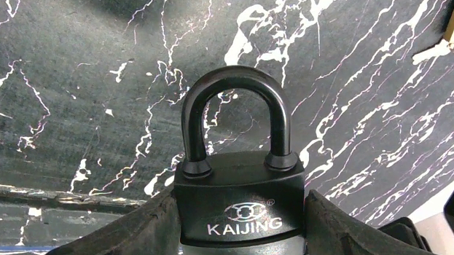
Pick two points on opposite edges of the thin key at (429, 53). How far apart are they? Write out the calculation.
True size ≈ 3.7 cm
Endpoints: (413, 62), (448, 44)
Size in the image = √((448 − 413)² + (62 − 44)²) = 39 px
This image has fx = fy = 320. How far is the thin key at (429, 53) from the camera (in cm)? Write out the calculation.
Distance from the camera = focal length × true size ÷ size in the image = 320 × 3.7 ÷ 39 = 30.4 cm
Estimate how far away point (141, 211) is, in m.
0.110
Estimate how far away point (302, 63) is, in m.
0.261
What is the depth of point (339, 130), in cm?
34.6
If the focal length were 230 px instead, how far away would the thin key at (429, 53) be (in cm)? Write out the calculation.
Distance from the camera = focal length × true size ÷ size in the image = 230 × 3.7 ÷ 39 = 21.8 cm
